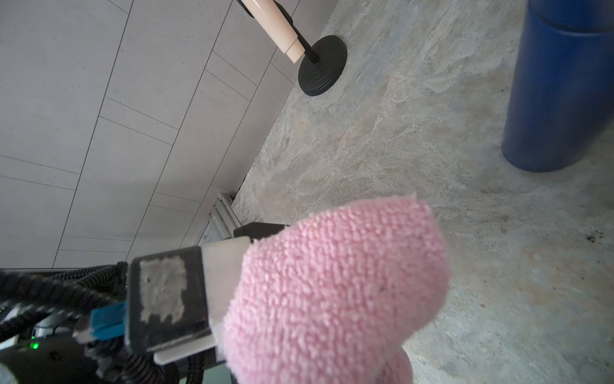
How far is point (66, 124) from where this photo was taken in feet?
1.34

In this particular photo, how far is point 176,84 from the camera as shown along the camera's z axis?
0.47 metres

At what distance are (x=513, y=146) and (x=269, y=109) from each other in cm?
53.2

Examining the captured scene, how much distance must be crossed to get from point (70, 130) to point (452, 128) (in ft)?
2.18

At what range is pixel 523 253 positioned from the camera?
23.4cm

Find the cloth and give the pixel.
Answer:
(331, 288)

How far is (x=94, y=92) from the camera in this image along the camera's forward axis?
40.6 centimetres

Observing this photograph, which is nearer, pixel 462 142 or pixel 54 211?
pixel 462 142

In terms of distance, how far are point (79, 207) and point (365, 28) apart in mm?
714

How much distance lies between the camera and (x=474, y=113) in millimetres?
286

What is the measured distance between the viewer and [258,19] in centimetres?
32.7

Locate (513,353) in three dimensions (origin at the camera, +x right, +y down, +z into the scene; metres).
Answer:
(0.229, 0.146, 0.227)

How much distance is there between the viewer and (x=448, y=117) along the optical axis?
0.30 metres

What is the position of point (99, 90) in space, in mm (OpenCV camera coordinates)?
(-374, -201, 409)

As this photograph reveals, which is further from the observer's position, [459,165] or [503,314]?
[459,165]

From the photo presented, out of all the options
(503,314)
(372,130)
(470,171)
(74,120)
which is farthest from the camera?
(74,120)

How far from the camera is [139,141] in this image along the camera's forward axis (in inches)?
19.17

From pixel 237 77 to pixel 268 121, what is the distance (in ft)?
0.44
